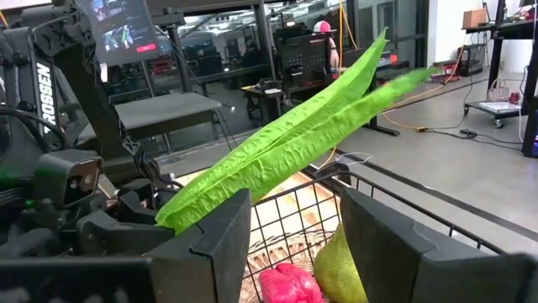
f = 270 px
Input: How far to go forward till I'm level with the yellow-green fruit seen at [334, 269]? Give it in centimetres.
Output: around 15.1 cm
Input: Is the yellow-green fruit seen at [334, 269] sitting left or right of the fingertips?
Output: right
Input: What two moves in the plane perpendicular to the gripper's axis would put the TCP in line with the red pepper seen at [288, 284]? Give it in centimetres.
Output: 0.5 cm to the right / 18.9 cm down
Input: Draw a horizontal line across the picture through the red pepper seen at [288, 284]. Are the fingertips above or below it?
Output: above
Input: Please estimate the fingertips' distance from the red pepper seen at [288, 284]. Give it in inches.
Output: around 9.1 in
